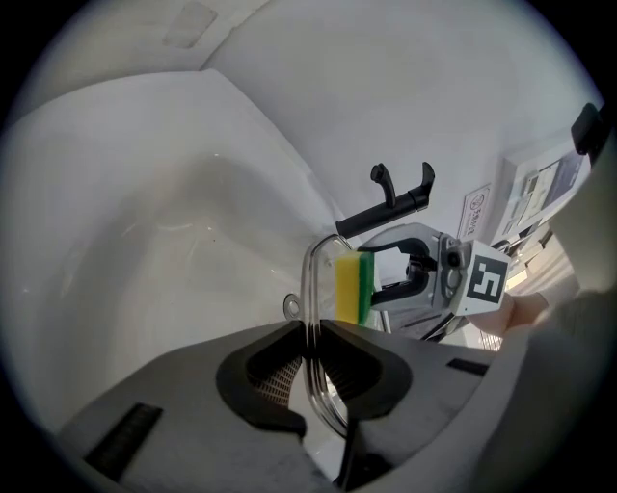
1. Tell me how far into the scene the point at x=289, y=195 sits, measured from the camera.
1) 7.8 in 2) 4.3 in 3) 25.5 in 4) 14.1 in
1)
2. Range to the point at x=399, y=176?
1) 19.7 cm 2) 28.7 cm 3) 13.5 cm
2)
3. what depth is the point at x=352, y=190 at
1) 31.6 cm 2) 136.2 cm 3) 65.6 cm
1)
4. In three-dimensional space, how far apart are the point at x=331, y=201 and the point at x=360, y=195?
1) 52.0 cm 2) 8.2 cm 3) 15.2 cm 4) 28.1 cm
2)
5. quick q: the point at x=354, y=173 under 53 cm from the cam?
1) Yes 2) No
1)
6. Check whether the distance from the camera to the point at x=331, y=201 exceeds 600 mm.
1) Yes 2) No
2)
